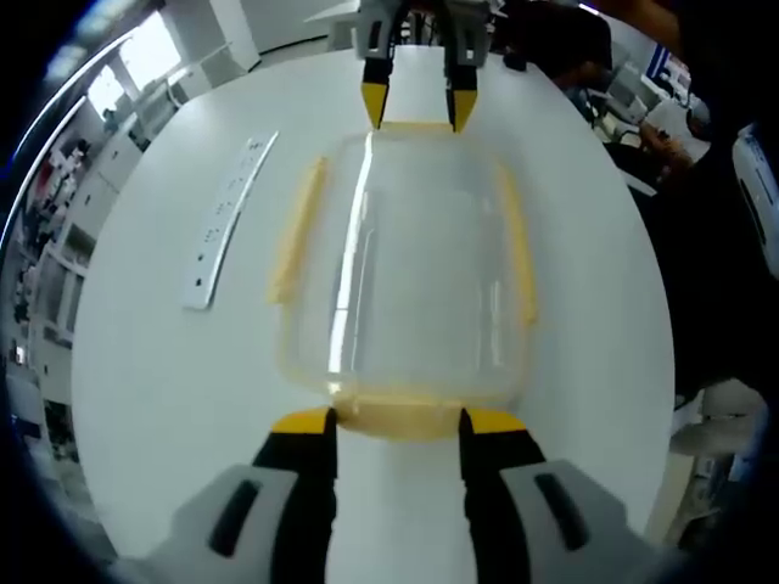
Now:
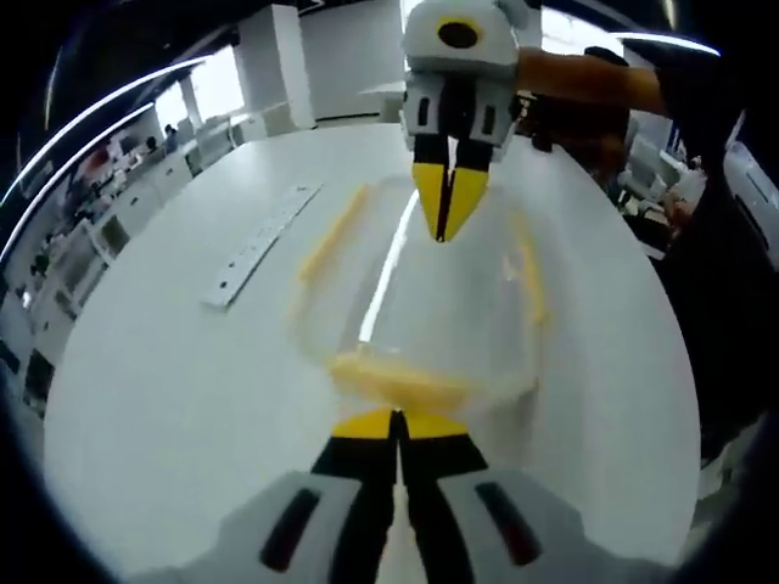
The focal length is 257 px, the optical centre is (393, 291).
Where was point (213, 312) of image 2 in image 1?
[195, 314]
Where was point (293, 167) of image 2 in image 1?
[241, 121]
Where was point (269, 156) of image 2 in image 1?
[215, 113]
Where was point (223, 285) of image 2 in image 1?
[198, 282]
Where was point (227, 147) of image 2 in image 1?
[169, 109]
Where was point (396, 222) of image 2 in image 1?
[362, 172]
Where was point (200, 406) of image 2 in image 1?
[217, 414]
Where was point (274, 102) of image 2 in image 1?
[212, 49]
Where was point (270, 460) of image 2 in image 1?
hidden
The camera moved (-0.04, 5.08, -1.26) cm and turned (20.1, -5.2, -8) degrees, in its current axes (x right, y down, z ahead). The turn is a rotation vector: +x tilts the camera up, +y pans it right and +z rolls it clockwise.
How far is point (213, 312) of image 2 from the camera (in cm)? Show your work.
In image 1: (195, 314)
Lens distortion: too large to triangulate
Depth ~ 23.8 cm
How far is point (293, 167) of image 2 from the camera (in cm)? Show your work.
In image 1: (241, 121)
Lens distortion: too large to triangulate
Depth ~ 49.1 cm
